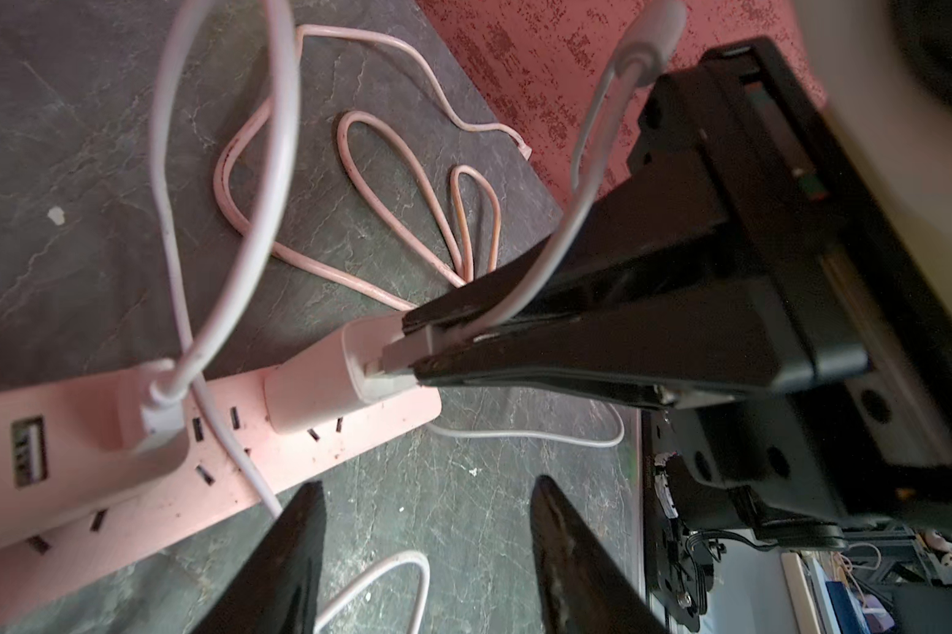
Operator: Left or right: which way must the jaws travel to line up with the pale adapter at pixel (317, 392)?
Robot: left
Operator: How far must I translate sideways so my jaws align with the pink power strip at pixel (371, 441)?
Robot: For the pink power strip at pixel (371, 441): 2.5 centimeters left.
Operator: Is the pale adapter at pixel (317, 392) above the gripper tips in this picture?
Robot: Yes.
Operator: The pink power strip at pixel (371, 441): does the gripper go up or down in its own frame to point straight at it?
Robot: In the gripper's frame, the vertical direction toward the pink power strip at pixel (371, 441) is down.
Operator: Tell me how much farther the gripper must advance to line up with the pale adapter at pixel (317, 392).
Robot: It's 4.5 centimeters.
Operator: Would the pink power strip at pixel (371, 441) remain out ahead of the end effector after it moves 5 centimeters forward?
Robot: yes
